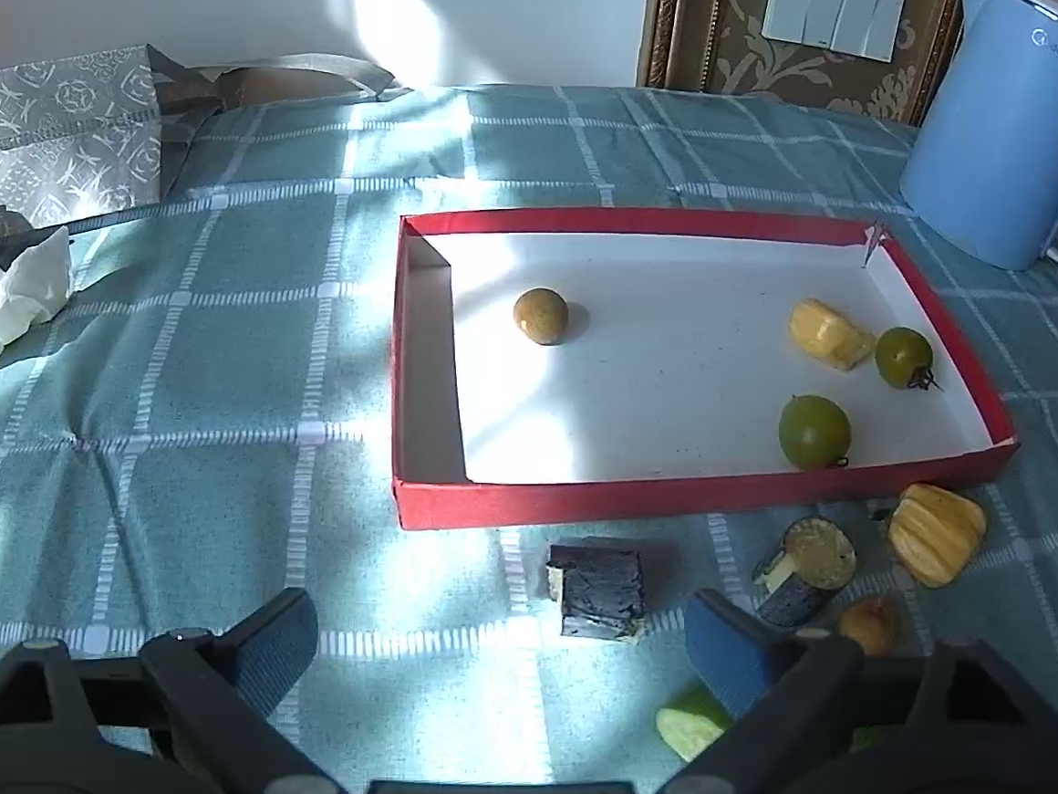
Operator: Would the small brownish fruit at (871, 622) be in the half of this photo touching the neighbouring image if the neighbour went on the right?
Robot: yes
Operator: Seen from the camera, does reaching the brown round fruit at (540, 315) from its right put the hand between the small brownish fruit at (871, 622) and the brown round fruit at (540, 315)?
Robot: yes
Operator: Where, left or right, would the cucumber slice at (693, 721) be in a left-right mirrored copy of the picture?
Robot: left
